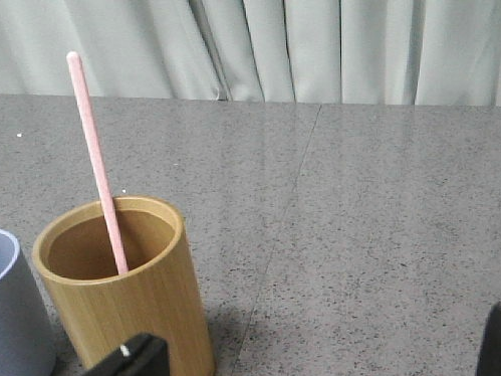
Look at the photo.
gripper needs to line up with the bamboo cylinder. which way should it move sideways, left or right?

left

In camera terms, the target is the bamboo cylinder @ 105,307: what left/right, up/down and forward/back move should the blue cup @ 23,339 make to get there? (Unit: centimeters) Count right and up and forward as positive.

[8.0, 3.1, -6.5]

